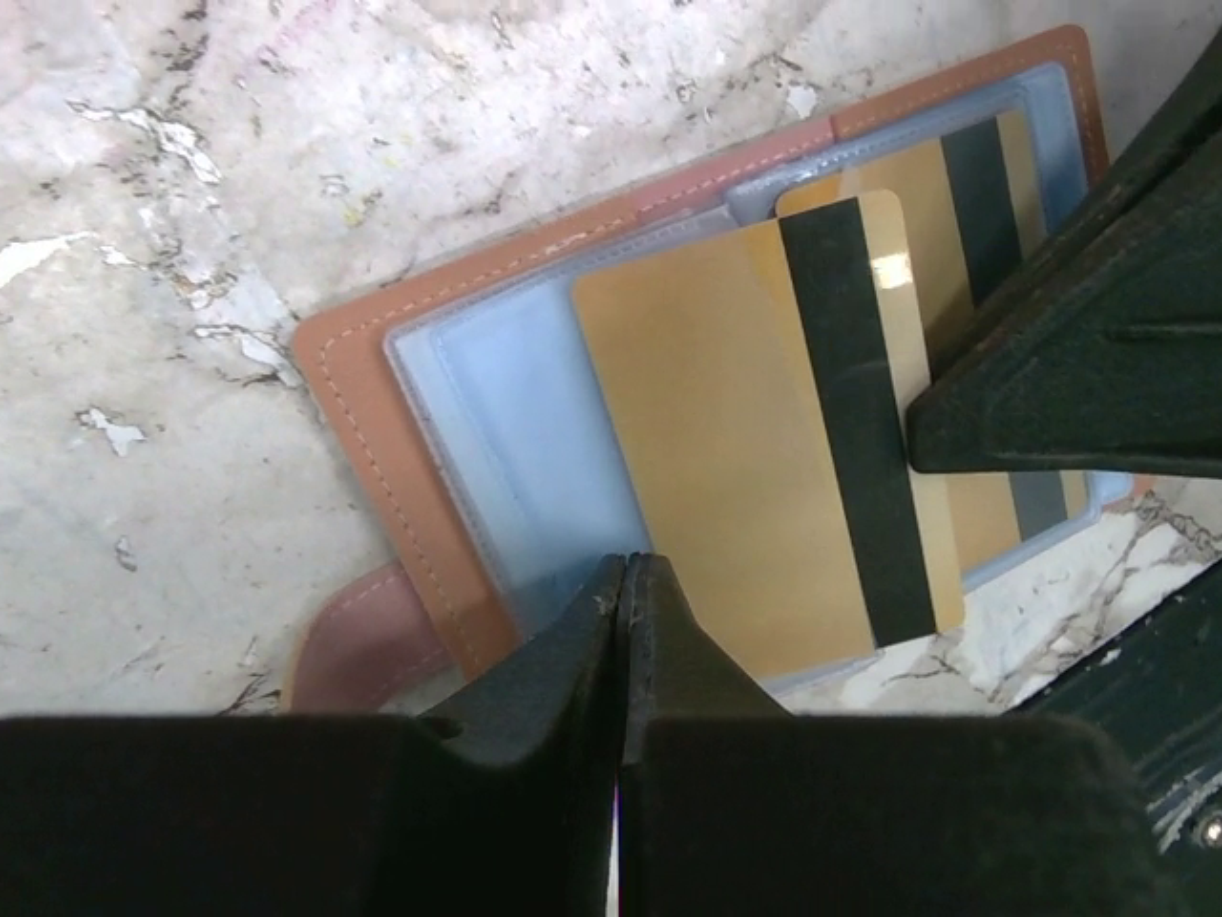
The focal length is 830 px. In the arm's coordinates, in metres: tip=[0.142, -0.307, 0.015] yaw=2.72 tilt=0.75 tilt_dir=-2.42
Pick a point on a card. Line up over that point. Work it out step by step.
Card: at (753, 335)
Where the gripper would land: (615, 559)
Offset right in the picture ≈ 0.020 m
Offset up in the picture ≈ 0.042 m
Picture right, in the arm's axes = (cos(yaw), sin(yaw)) = (cos(2.72), sin(2.72)) = (-0.912, 0.409)
Picture up, in the arm's axes = (-sin(yaw), cos(yaw)) = (-0.409, -0.912)
Move = offset right × picture right + offset up × picture up = 0.020 × (-0.912, 0.409) + 0.042 × (-0.409, -0.912) = (-0.035, -0.030) m
Goal = tip + move = (0.142, -0.307) + (-0.035, -0.030) = (0.107, -0.337) m
Distance to move = √((-0.035)² + (-0.030)²) = 0.046 m
Lined up already (within 0.02 m)? 0.046 ≥ 0.02, so no
